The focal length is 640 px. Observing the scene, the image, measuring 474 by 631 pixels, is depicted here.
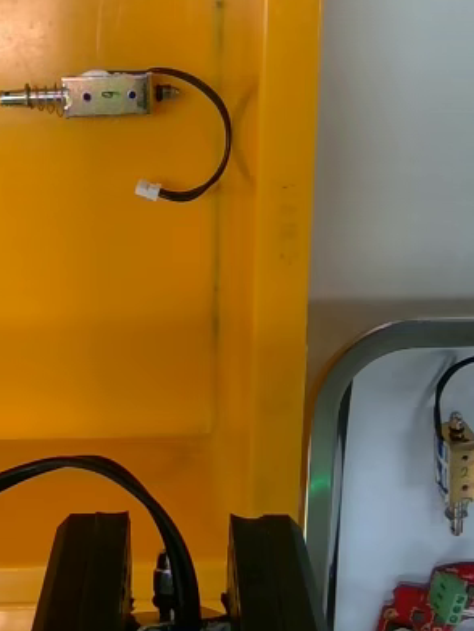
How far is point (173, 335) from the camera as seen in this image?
0.847ft

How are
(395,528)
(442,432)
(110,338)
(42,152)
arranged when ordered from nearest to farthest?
(42,152)
(110,338)
(442,432)
(395,528)

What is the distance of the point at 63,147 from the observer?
22.3 centimetres

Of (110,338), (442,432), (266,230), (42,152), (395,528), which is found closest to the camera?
(266,230)

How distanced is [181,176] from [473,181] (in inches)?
4.45

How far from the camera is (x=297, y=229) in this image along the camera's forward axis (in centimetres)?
17.7

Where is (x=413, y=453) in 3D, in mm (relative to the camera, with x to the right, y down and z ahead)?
(76, 59, 292)

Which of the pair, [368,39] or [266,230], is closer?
[266,230]

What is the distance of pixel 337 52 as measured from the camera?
22.3 centimetres

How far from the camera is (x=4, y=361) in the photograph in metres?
0.254

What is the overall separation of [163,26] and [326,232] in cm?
9.9

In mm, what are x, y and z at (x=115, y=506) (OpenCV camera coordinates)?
(-45, 70, 239)

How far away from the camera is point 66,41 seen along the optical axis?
20.8cm

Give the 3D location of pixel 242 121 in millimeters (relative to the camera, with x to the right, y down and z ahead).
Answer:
(2, -58, 186)

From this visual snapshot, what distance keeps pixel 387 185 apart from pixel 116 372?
5.16 inches

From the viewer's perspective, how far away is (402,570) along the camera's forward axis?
0.317 meters

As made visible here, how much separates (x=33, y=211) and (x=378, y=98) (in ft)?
0.445

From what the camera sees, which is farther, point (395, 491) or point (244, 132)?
point (395, 491)

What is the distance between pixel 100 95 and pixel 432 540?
0.247 metres

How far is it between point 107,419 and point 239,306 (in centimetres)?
9.4

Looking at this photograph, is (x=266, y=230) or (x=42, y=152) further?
(x=42, y=152)

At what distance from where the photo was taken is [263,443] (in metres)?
0.203

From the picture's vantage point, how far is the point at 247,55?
0.175 metres
